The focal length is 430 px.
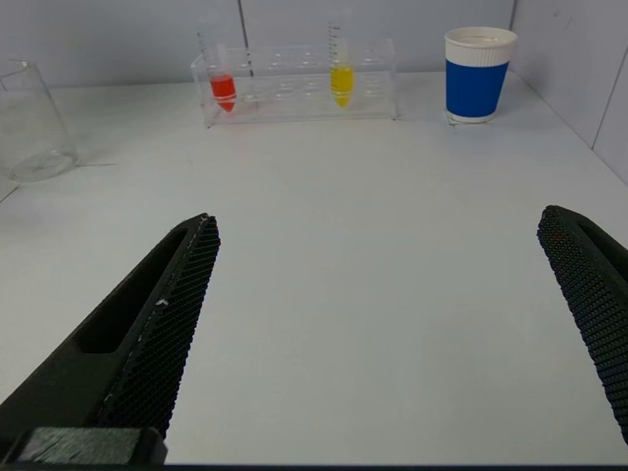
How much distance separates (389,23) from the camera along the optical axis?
2.050 ft

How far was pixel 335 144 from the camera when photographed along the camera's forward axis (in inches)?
18.69

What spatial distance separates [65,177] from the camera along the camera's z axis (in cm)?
46.6

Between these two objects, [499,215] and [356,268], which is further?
[499,215]

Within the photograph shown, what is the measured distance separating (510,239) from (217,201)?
258 mm

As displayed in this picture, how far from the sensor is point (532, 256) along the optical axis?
306 millimetres

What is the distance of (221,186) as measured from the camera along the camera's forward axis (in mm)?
424

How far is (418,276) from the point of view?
0.985 feet

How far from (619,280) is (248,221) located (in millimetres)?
314

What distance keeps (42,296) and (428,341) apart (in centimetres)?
27.5

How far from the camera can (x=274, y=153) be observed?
0.469 metres

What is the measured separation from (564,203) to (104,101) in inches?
24.34

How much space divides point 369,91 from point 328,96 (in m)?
0.053

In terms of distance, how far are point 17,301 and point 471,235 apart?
0.341m

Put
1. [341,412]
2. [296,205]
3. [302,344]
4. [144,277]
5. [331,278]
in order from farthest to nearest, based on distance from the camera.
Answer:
[296,205], [331,278], [302,344], [341,412], [144,277]

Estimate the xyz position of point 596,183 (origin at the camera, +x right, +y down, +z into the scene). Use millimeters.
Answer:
(262, -48, 374)

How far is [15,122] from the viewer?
42.8 cm

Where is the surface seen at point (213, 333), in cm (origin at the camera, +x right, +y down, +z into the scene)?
(-6.4, 6.3, 27.7)

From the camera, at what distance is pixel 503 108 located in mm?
518

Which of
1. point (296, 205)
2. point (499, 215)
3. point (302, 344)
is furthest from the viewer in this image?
point (296, 205)

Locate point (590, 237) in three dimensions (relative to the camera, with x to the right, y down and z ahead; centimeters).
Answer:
(6.8, 0.1, 9.9)

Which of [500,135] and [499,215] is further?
[500,135]

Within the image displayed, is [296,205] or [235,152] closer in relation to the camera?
[296,205]
